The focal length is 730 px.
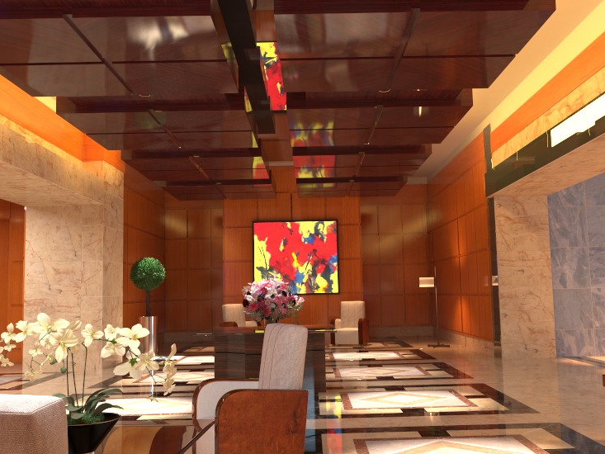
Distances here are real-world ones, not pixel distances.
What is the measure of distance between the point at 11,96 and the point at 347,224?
30.0 ft

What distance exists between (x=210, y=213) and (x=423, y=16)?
14220mm

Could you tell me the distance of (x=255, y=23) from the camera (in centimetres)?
811

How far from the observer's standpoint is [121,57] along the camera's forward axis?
6.49 m

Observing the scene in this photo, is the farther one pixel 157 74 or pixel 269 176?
pixel 269 176

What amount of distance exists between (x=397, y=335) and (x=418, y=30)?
45.7ft

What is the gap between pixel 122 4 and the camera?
556cm

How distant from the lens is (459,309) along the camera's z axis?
15.4 meters

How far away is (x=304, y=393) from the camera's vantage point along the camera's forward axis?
452cm

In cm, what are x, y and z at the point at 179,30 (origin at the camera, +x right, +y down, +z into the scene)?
(-99, -157, 586)

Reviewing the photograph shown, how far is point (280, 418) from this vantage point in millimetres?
4453

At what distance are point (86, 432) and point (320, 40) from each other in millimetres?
4045

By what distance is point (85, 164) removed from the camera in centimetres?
1252

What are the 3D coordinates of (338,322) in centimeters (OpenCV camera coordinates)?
(81, 211, 1625)

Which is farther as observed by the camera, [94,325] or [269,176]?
[269,176]

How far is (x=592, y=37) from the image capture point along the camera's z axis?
313 inches

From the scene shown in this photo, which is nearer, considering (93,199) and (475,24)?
(475,24)

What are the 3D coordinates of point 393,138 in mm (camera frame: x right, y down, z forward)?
(1264, -1235, 10120)

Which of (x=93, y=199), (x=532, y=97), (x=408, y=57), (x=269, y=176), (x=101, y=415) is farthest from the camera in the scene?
(x=269, y=176)

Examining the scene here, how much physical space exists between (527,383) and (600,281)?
4248 mm

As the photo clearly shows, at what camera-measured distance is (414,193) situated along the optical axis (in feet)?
63.6

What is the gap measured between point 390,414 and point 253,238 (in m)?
10.4

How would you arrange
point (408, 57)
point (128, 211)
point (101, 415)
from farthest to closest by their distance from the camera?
1. point (128, 211)
2. point (408, 57)
3. point (101, 415)
